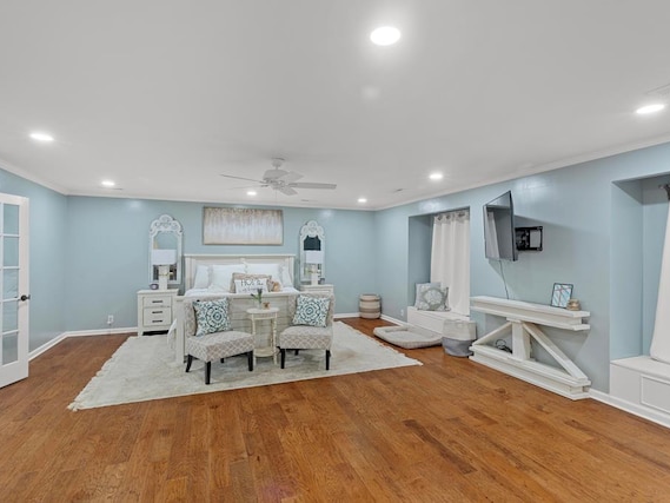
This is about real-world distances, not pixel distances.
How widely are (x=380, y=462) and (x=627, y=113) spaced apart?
3119 millimetres

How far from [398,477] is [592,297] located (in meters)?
2.80

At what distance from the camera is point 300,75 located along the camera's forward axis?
6.75 ft

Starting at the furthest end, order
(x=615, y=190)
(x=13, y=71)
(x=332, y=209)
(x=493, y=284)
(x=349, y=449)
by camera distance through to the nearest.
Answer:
(x=332, y=209) → (x=493, y=284) → (x=615, y=190) → (x=349, y=449) → (x=13, y=71)

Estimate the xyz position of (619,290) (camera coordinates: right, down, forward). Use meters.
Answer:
(2.85, 0.39, 3.49)

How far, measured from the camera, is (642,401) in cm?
316

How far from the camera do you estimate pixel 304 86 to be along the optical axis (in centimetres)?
219

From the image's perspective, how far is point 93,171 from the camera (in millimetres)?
4512

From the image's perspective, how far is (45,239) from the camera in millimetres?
5120

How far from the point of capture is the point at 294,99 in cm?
238

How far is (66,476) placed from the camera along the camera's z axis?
2301 mm

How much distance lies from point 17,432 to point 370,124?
3.79 metres

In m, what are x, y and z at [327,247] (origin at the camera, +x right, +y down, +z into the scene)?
(-0.15, -0.08, 7.66)

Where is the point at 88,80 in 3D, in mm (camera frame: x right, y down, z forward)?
(-1486, -1032, 2123)

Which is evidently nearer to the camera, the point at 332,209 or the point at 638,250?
the point at 638,250

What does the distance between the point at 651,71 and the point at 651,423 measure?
2883mm

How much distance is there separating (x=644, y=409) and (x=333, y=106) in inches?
148

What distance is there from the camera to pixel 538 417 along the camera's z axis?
312 cm

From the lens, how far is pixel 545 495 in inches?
83.4

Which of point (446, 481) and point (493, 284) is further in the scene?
point (493, 284)

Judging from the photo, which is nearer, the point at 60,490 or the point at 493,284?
the point at 60,490

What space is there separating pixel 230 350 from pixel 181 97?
2.72 metres

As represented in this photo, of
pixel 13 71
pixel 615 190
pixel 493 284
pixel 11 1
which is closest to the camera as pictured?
pixel 11 1
